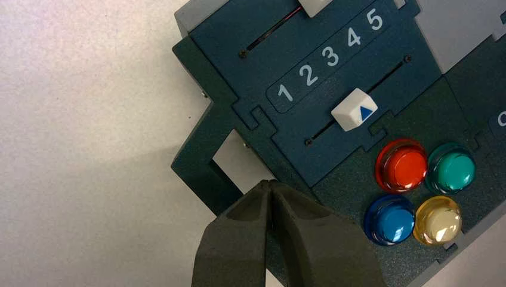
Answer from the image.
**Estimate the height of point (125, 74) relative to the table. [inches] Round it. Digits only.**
0

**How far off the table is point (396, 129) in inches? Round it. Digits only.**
3

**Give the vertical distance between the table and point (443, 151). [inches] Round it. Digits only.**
4

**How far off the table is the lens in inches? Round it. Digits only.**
8

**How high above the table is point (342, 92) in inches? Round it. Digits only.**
3

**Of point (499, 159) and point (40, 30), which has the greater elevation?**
point (499, 159)

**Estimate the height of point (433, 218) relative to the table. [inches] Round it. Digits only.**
4

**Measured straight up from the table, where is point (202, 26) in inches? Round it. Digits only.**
3

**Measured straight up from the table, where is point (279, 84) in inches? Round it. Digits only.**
3

